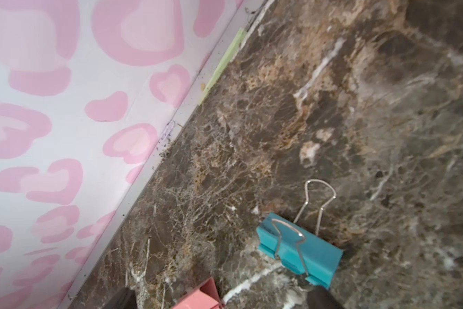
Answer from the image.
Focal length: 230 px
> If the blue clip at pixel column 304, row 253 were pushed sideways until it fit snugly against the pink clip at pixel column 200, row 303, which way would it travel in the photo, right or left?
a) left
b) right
a) left
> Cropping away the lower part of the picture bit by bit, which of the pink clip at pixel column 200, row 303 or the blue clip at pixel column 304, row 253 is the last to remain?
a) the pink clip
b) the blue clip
b) the blue clip
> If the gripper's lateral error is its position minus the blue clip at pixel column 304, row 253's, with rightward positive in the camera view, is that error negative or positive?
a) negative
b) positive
a) negative
